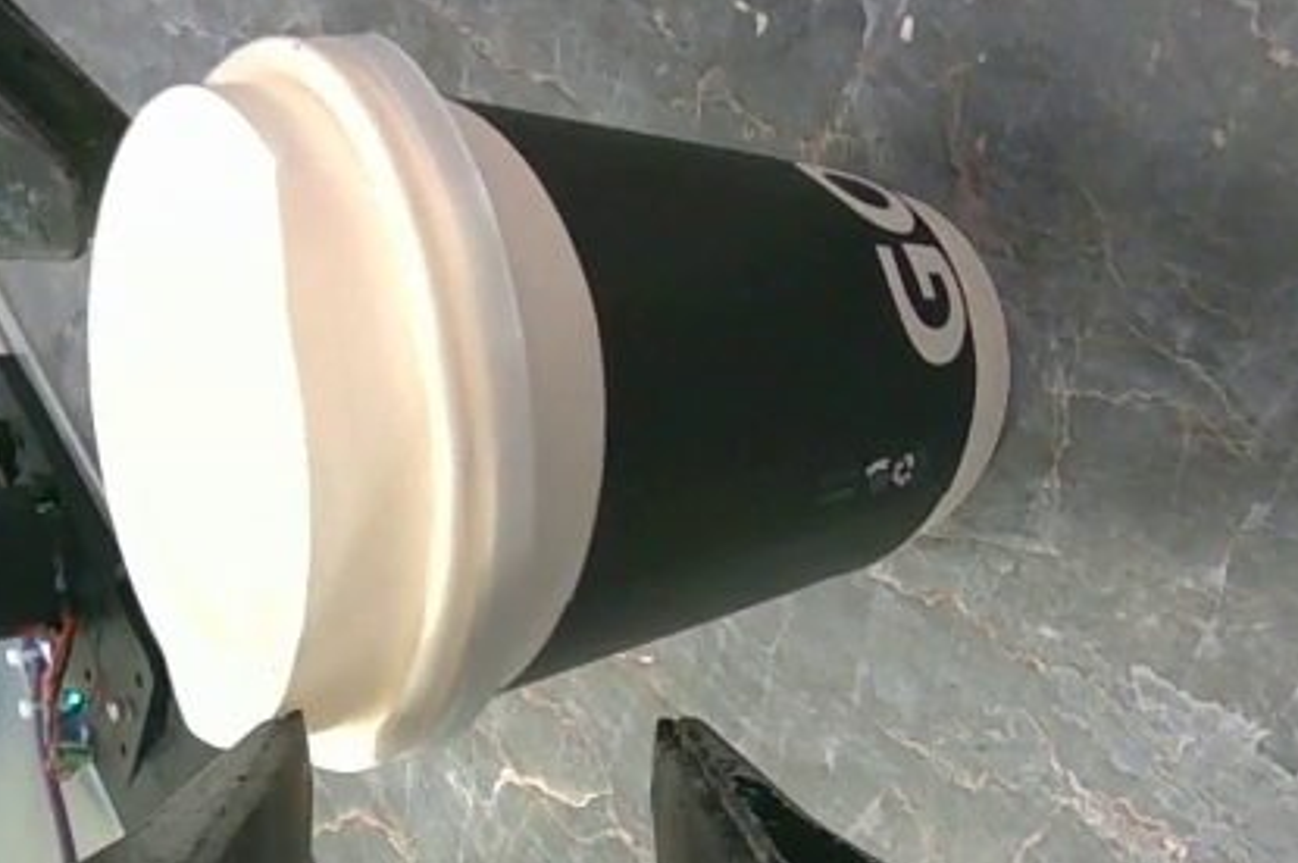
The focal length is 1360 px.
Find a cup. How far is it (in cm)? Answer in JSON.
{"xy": [552, 376], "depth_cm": 13.8}
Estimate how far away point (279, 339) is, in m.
0.13
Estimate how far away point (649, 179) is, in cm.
16.1
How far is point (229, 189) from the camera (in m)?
0.14
